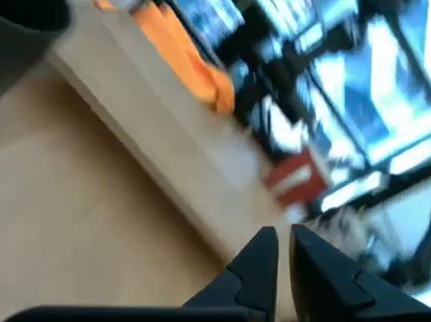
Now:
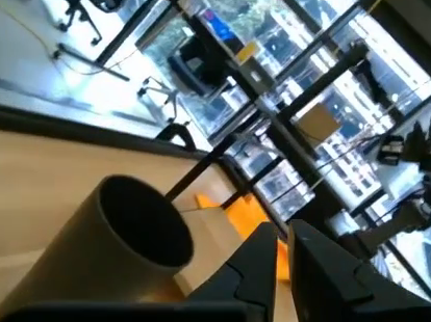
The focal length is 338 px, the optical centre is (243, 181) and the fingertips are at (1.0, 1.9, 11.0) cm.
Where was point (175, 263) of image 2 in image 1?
[45, 26]
